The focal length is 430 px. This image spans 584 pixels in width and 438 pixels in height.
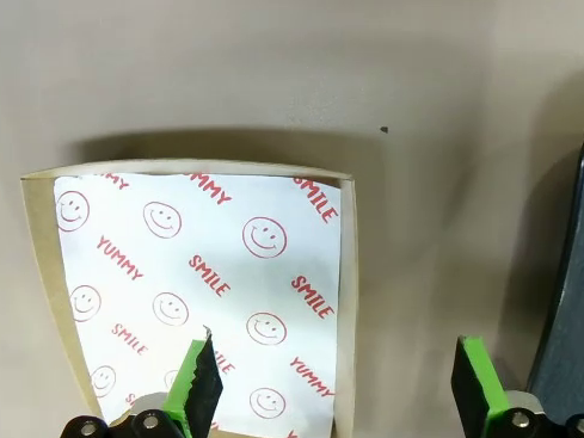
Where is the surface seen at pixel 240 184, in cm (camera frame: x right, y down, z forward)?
(-1.9, -1.3, 15.8)

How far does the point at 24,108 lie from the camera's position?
0.176 meters

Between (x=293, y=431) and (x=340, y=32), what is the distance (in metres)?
0.178

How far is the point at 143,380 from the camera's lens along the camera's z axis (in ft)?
0.666

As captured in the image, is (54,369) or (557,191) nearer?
(557,191)

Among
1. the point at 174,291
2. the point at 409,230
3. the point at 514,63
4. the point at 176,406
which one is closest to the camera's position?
the point at 176,406

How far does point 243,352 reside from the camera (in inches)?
7.42

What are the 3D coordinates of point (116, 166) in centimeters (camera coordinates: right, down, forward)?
(-6.8, -2.0, 15.7)

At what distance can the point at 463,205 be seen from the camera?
5.89 inches

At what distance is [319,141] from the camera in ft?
0.503

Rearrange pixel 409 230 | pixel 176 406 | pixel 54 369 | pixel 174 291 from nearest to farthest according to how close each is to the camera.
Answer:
pixel 176 406
pixel 409 230
pixel 174 291
pixel 54 369

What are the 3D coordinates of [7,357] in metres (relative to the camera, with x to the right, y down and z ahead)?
(-0.201, 0.094, 0.247)

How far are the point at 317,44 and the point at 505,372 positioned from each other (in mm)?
159

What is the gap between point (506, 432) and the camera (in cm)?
7.9

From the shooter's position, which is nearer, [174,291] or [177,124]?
[177,124]

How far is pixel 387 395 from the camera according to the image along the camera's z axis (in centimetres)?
18.7

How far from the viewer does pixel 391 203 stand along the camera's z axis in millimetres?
155

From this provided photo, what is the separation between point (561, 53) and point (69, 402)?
0.327 m

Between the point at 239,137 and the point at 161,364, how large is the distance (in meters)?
0.118

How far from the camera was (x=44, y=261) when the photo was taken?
0.166 m

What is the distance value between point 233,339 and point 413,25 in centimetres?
14.7

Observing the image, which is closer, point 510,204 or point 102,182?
point 510,204

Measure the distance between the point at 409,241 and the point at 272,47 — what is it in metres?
0.087
